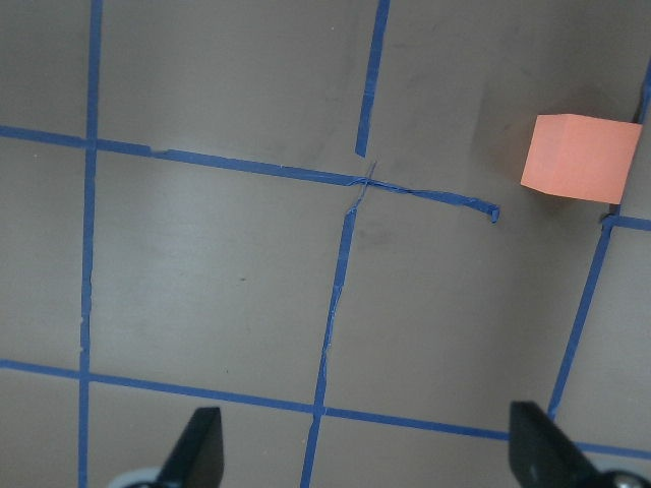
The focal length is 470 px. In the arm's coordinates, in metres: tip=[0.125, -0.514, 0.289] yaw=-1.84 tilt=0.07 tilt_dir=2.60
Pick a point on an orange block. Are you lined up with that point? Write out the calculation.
Orange block: at (579, 157)
Going straight down, the gripper lands at: (348, 252)
Error right in the image ≈ 0.178 m
Error up in the image ≈ 0.084 m
Image right, in the arm's axes = (cos(yaw), sin(yaw)) = (cos(-1.84), sin(-1.84)) = (-0.266, -0.964)
Image up, in the arm's axes = (-sin(yaw), cos(yaw)) = (0.964, -0.266)
Move = error right · image right + error up · image up = 0.178 · (-0.266, -0.964) + 0.084 · (0.964, -0.266) = (0.034, -0.194) m
Target = tip + move = (0.125, -0.514) + (0.034, -0.194) = (0.159, -0.708) m
Length of the move = √(0.034² + (-0.194)²) = 0.197 m
Lined up (within 0.02 m)? 0.197 ≥ 0.02, so no
